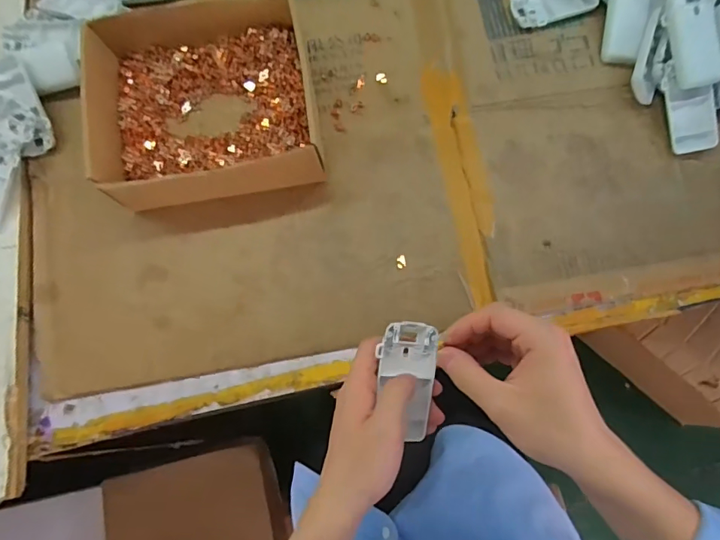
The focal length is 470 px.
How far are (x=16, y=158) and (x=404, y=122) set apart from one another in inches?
15.60

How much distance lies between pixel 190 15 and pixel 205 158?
0.144 metres

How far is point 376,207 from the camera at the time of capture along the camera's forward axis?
1.637 ft

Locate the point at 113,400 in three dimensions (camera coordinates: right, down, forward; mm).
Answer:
(-239, 130, 482)

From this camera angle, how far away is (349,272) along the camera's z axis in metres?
0.483

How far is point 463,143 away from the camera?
0.501m

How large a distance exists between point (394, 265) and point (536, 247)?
5.66 inches

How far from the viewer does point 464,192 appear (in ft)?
1.602

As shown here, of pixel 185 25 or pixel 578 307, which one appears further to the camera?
pixel 185 25

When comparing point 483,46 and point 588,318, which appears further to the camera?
point 483,46

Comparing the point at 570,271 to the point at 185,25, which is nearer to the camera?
the point at 570,271

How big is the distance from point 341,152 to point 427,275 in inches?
6.41

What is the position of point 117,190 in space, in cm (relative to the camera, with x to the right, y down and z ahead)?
(-22.3, -7.2, 47.7)

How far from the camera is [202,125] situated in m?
0.544

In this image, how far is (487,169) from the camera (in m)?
0.492

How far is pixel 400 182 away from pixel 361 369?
0.224m

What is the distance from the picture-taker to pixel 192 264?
511 mm

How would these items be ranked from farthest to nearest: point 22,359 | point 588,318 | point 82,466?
point 82,466
point 22,359
point 588,318

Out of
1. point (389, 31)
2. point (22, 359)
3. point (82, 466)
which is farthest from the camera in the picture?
point (82, 466)

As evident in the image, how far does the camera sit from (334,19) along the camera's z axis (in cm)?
56.6

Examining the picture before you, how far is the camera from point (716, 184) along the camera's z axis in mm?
473

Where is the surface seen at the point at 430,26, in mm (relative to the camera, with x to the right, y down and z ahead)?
(81, -267, 544)

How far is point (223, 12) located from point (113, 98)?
141 mm
